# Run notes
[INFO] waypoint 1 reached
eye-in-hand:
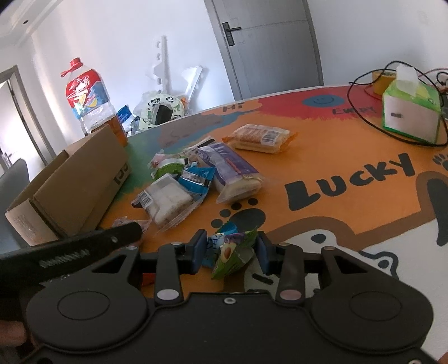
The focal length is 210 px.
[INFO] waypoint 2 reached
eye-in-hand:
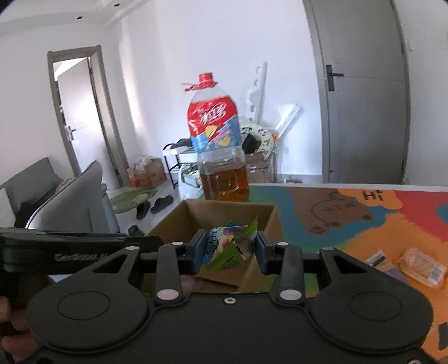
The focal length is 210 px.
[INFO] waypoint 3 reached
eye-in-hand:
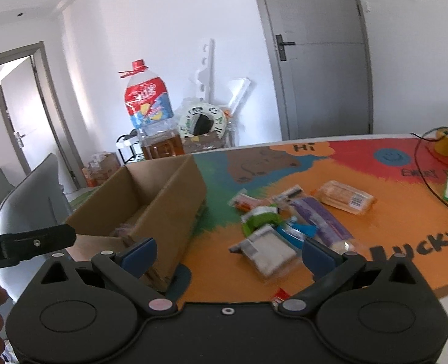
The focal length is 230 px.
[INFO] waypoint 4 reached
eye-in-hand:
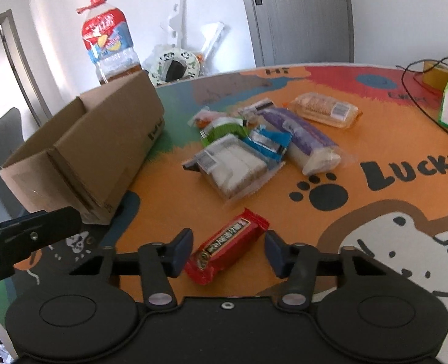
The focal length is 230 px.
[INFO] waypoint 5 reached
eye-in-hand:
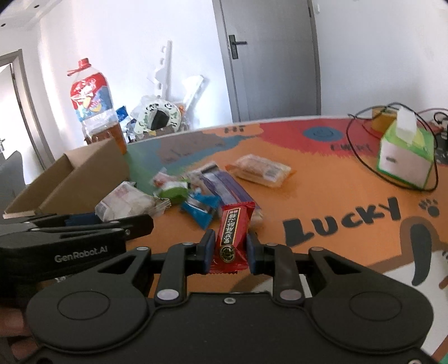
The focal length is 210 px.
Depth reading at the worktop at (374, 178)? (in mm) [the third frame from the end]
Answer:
366
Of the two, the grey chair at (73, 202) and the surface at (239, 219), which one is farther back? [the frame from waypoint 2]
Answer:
grey chair at (73, 202)
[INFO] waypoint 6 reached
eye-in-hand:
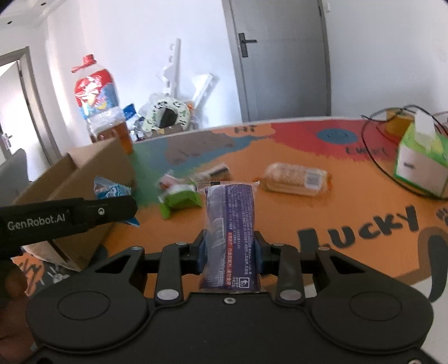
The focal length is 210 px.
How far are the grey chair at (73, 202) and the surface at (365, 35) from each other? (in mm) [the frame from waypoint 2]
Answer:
2125
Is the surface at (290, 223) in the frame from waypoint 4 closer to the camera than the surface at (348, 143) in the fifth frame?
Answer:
yep
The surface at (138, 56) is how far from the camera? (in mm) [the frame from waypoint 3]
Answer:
1873
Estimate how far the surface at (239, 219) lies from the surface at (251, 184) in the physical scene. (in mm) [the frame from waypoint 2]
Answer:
275
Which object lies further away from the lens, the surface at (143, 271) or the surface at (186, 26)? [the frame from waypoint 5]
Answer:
surface at (186, 26)
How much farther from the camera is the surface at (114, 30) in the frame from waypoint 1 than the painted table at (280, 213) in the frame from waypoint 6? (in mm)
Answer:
1140
